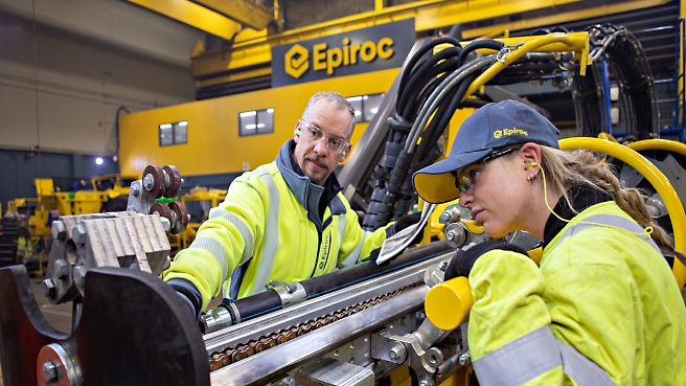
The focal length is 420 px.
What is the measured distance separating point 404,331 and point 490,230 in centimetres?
58

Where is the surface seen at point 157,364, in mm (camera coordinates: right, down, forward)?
(-278, 257, 626)

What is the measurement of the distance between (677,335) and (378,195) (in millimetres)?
2074

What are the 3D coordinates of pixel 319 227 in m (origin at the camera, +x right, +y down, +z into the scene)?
(-0.10, 0.15, 1.79)

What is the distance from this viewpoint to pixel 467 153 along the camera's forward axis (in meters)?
0.97

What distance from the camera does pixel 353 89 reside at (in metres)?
10.2

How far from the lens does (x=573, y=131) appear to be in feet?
30.2

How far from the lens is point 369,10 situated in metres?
12.4

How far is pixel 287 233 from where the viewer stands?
1670mm

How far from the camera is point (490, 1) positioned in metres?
9.70

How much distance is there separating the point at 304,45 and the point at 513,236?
1065 centimetres

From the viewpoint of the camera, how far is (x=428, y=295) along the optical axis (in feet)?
2.61

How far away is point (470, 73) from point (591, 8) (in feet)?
29.2

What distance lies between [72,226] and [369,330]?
2.55ft

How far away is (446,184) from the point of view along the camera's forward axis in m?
1.28

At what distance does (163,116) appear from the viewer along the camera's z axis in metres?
13.0

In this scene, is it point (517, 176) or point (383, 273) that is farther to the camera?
point (383, 273)

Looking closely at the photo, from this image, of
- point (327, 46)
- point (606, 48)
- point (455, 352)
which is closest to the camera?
point (455, 352)

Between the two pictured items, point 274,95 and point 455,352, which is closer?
point 455,352

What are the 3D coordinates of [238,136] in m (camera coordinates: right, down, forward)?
(-2.94, -1.59, 11.79)

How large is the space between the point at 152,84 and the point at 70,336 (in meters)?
15.9

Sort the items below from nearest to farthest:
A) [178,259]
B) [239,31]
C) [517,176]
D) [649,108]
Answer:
[517,176] → [178,259] → [649,108] → [239,31]

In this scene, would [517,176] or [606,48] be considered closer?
[517,176]
